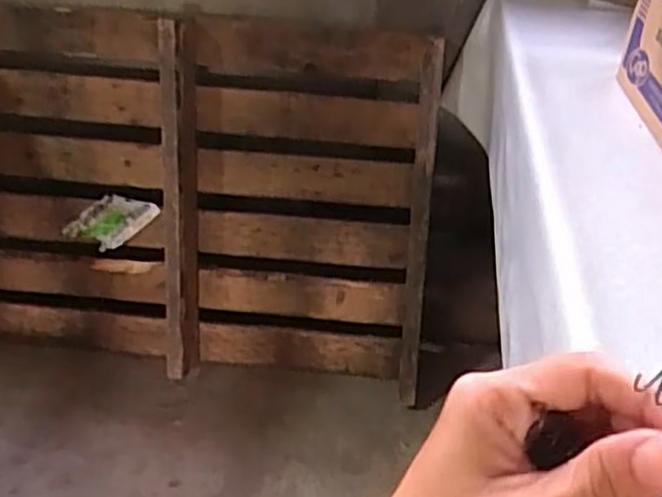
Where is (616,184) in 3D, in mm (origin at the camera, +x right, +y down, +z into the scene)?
(271, -60, 625)

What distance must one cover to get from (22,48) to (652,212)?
1.183 m

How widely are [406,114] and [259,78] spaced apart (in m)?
0.284

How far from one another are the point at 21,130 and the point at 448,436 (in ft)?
4.429

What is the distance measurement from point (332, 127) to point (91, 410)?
0.737m

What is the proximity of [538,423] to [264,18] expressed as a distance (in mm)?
1161

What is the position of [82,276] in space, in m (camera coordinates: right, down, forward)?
(-0.509, 0.054, 1.487)

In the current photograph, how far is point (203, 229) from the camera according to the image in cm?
139.6

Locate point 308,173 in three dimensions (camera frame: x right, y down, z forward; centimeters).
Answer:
(-4.1, -14.6, 132.3)

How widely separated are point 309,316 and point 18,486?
608 millimetres

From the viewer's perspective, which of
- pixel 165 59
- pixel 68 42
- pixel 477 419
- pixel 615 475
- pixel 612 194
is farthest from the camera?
pixel 68 42

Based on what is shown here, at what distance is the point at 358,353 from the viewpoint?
1476 millimetres

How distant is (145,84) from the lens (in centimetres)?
132.2

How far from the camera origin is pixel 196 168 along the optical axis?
129.3cm

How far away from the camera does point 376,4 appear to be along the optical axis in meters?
1.222

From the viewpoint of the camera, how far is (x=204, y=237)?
140.3 cm

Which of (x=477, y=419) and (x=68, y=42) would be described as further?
(x=68, y=42)

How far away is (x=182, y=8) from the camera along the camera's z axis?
1.240 m

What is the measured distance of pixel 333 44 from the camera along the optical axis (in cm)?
121.5

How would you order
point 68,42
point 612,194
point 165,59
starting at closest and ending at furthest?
point 612,194 → point 165,59 → point 68,42

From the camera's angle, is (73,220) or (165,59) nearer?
(165,59)

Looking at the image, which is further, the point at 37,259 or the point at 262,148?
the point at 37,259

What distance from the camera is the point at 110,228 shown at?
1.433 m
